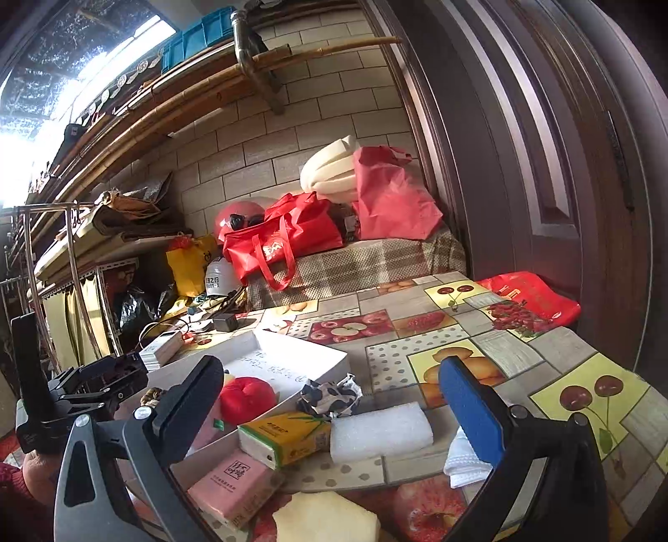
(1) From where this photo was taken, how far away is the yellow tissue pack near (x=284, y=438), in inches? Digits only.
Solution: 7.1
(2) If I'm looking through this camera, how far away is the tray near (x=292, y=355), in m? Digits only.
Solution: 0.390
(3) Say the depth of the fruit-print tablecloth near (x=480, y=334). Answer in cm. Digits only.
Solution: 33.2
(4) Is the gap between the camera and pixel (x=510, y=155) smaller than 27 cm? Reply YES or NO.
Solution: NO
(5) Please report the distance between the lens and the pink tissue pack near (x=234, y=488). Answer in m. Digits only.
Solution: 0.139
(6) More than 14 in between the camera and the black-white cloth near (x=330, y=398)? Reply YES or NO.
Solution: NO
